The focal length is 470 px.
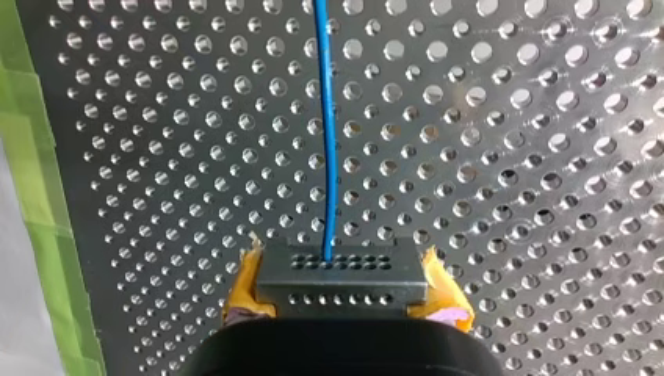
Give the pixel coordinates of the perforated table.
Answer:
[508, 155]

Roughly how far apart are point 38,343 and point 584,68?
452mm

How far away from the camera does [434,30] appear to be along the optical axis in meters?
0.218

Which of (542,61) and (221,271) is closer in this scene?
(542,61)

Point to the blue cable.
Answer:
[329, 133]

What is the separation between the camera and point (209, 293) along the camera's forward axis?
32.7cm

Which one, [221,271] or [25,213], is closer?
[221,271]

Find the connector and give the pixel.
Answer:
[342,270]

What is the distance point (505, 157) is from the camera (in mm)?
235

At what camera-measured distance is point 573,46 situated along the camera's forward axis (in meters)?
0.207

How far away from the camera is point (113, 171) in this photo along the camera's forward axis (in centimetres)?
29.9

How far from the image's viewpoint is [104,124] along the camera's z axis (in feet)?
0.937

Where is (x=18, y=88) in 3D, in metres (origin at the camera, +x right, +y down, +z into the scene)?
(-0.194, -0.069, 0.290)

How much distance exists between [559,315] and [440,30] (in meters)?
0.171

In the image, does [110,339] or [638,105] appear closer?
[638,105]

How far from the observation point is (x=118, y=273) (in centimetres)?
33.9

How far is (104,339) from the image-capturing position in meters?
0.375

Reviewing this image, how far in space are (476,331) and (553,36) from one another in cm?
17.0

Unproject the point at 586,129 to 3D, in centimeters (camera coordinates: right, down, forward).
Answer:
(11.8, -3.4, 22.1)
